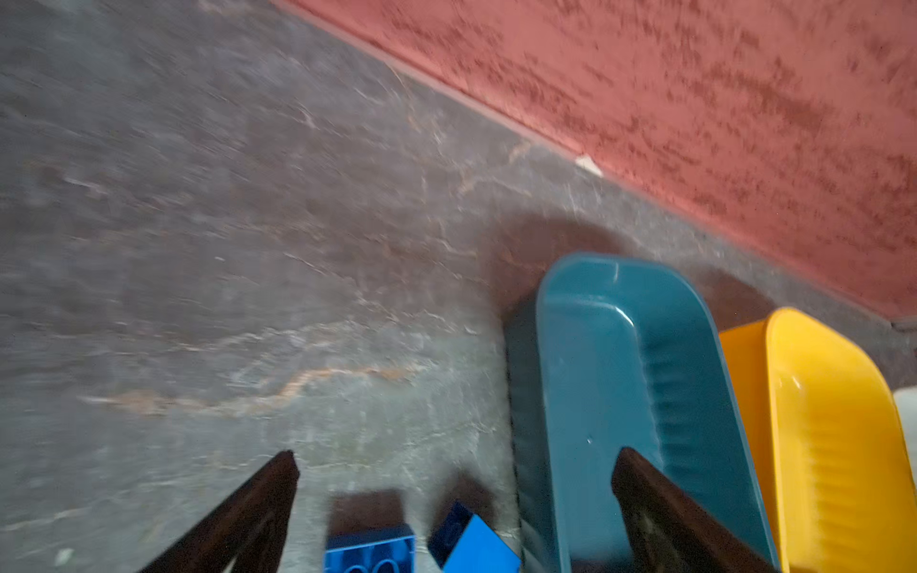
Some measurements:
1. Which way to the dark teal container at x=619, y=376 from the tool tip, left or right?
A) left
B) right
B)
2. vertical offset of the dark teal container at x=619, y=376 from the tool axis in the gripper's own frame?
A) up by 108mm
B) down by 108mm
B)
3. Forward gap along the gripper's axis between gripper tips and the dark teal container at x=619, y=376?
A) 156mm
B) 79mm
A)
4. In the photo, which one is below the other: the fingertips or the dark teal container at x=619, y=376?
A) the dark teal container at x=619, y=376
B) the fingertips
B)
